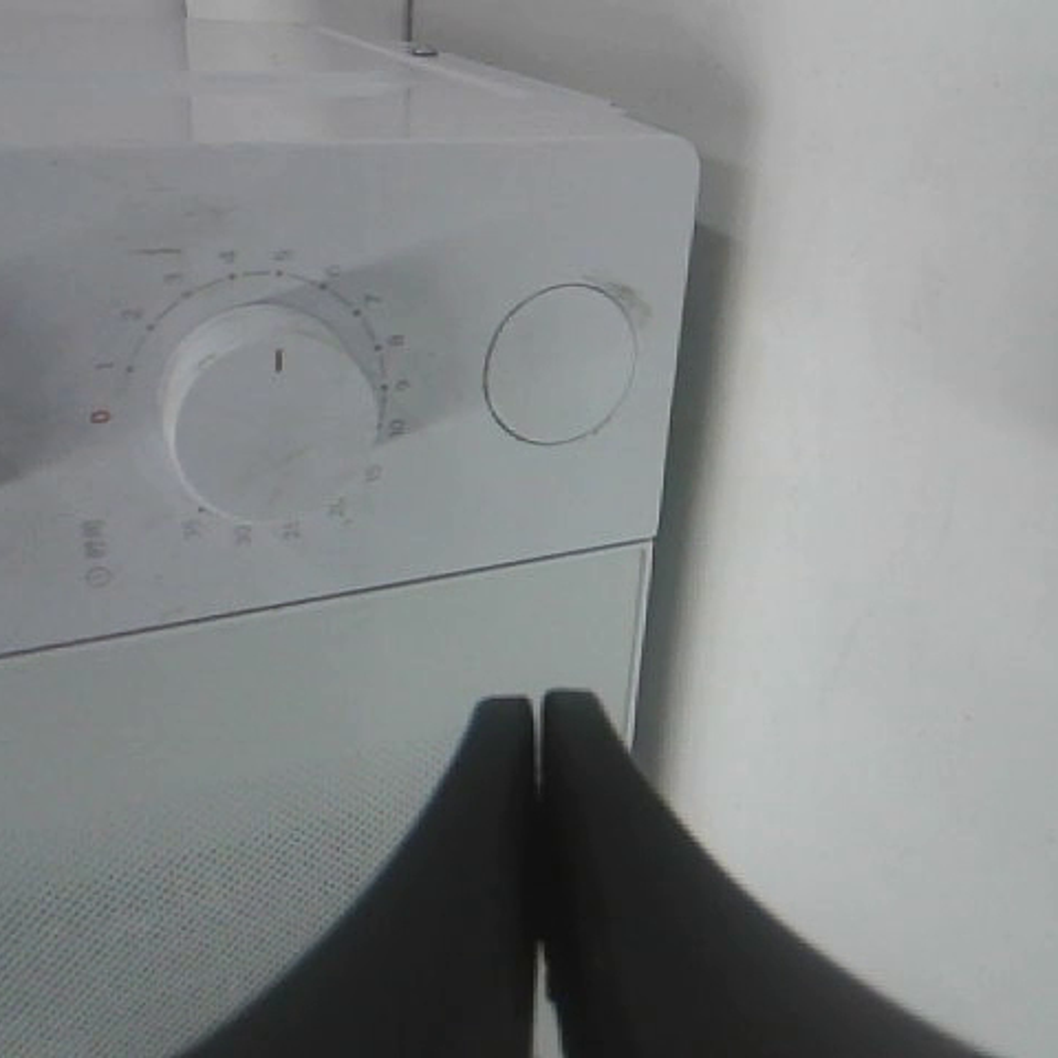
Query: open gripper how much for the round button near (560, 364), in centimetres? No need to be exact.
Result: A grasp on the round button near (560, 364) requires a jaw opening of about 3 centimetres.
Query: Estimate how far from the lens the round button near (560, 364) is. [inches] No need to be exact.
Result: From the lens, the round button near (560, 364) is about 9 inches away.
